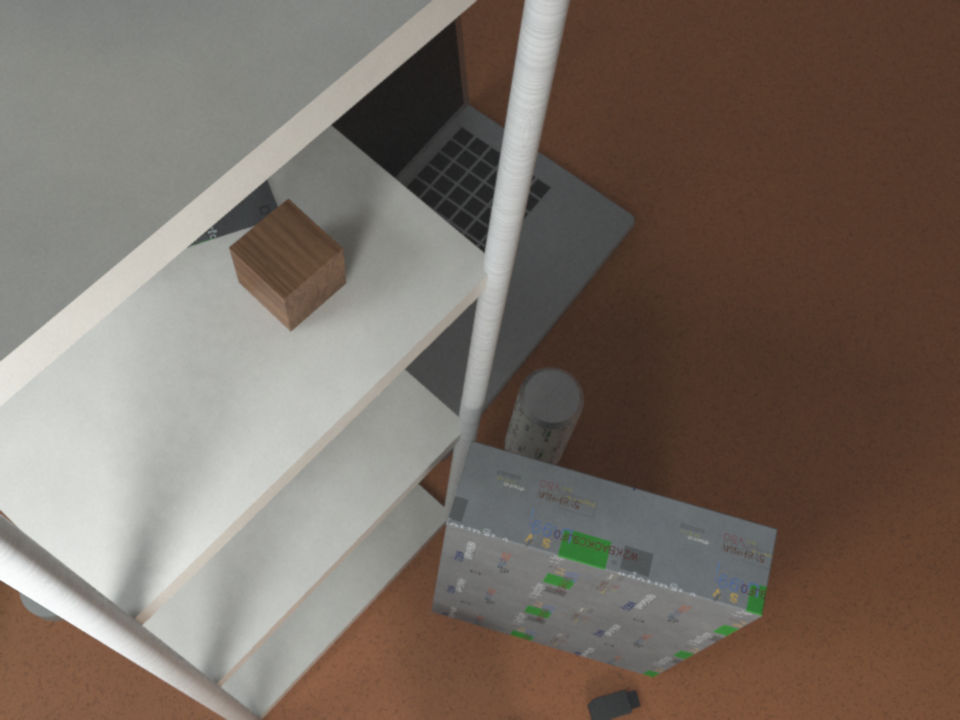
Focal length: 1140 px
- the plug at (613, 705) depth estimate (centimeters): 94.9
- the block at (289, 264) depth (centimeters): 50.3
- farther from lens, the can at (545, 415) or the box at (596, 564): can
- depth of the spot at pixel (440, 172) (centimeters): 112.9
